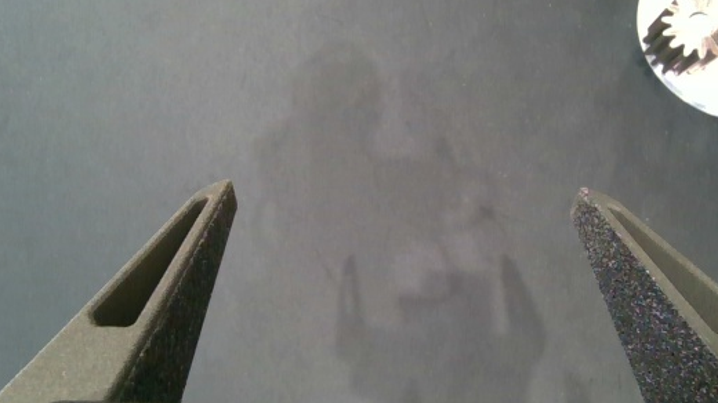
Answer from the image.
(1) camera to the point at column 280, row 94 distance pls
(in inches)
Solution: Approximately 12.7 inches
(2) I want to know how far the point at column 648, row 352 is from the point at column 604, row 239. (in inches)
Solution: Approximately 1.1 inches
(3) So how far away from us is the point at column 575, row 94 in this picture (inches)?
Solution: Approximately 11.5 inches
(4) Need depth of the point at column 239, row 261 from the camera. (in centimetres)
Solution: Approximately 31.4 centimetres
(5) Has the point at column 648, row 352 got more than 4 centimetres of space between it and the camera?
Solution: Yep
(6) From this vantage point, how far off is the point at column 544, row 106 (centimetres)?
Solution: Approximately 29.3 centimetres
